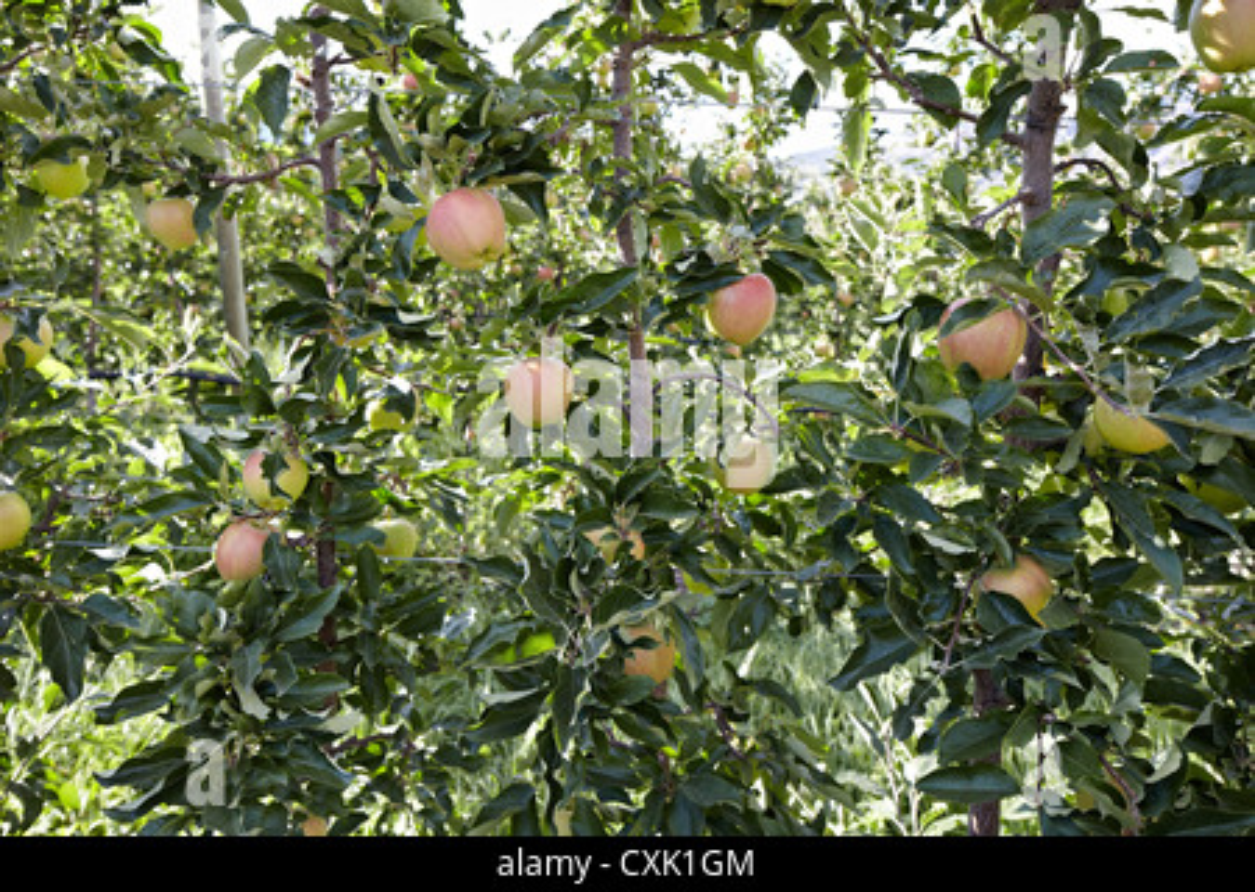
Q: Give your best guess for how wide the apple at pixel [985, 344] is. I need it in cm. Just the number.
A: 7.7
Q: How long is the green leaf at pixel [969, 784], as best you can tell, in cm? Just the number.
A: 8.3
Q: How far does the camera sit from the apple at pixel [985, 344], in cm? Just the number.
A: 117.9
